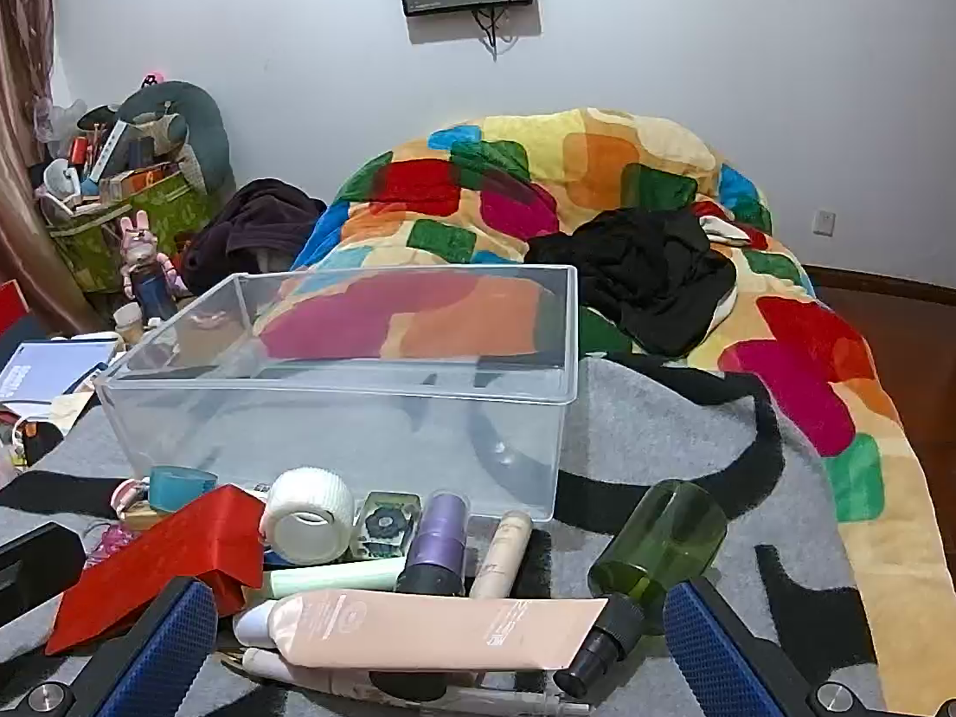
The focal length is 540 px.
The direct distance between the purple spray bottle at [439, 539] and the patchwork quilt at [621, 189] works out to 83 cm.
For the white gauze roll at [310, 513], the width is 4 cm.
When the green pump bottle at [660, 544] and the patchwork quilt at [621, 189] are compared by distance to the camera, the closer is the green pump bottle.
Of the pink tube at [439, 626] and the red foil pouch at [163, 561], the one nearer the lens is the pink tube.
